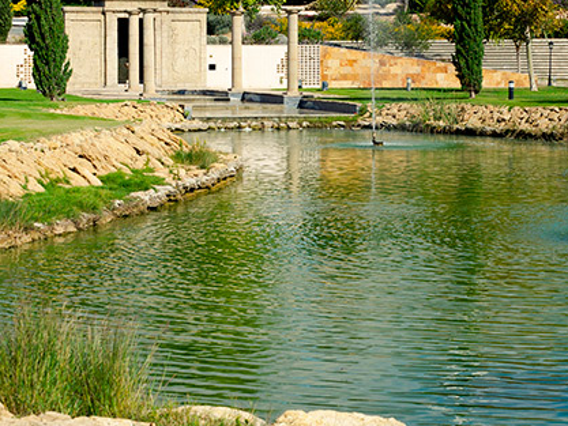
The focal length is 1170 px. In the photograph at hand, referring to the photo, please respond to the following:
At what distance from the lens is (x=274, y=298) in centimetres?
1449

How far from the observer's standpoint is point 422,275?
630 inches

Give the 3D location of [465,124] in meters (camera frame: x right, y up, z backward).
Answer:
(6.86, 3.35, -44.17)

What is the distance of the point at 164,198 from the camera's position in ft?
77.4

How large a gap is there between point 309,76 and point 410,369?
209 ft

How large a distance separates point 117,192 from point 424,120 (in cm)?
2440

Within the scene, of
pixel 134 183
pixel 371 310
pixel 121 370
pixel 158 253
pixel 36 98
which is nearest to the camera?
pixel 121 370

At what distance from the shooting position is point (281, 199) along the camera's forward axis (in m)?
24.5

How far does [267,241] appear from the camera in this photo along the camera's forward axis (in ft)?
62.4

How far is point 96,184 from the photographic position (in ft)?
75.5

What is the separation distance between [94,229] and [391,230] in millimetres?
5092

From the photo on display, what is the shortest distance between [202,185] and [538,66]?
177 ft

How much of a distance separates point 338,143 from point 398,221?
59.4ft

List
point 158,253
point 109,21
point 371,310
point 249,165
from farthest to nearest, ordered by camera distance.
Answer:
point 109,21
point 249,165
point 158,253
point 371,310

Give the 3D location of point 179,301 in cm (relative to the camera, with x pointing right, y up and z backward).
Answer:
(-128, -108, -1436)

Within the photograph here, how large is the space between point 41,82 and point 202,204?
21.2 metres

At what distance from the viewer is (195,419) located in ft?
26.8

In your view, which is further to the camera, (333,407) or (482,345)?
(482,345)

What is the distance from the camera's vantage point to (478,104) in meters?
48.4

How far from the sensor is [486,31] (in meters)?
59.2

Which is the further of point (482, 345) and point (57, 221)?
point (57, 221)

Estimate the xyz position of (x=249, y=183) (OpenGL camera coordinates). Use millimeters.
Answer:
(-799, 704, -27560)

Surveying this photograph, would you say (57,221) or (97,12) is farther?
(97,12)
